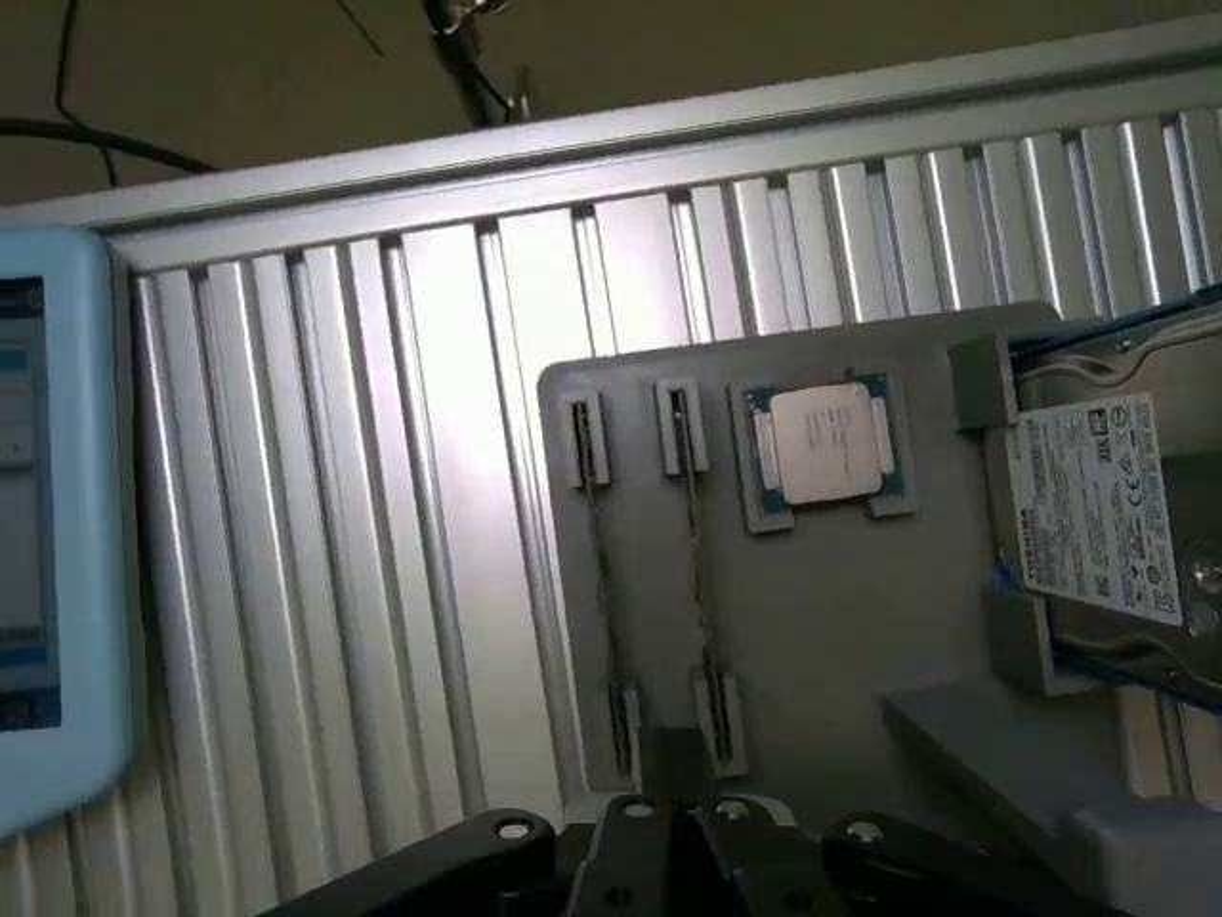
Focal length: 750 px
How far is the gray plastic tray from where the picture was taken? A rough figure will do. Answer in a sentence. The distance between the lens and the gray plastic tray is 0.29 metres.
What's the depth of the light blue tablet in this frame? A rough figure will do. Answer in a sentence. The light blue tablet is at a depth of 0.26 metres.
